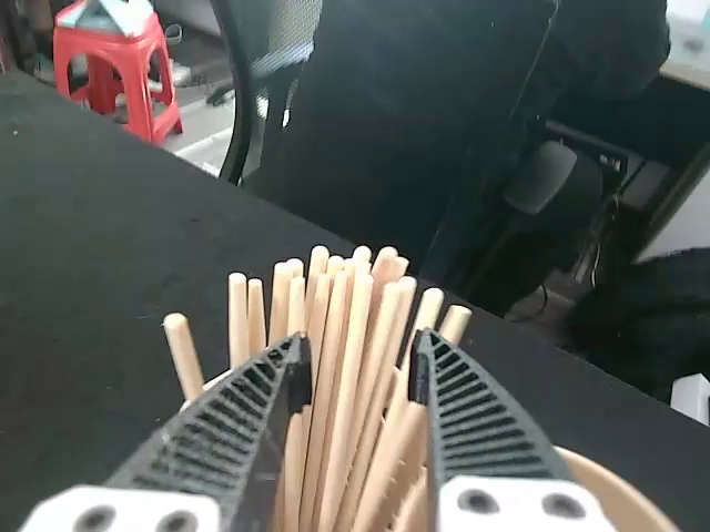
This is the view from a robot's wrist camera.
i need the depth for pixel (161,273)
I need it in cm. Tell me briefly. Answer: Pixel (161,273) appears at a camera distance of 37.9 cm.
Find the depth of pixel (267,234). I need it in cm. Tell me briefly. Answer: The depth of pixel (267,234) is 42.8 cm.
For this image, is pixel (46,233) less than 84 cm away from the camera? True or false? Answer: true
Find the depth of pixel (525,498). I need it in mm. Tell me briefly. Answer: The z-distance from the camera to pixel (525,498) is 73 mm.
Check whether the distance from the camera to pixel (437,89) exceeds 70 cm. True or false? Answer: false
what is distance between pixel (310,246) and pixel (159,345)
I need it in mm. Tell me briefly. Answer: The straight-line distance between pixel (310,246) and pixel (159,345) is 147 mm.
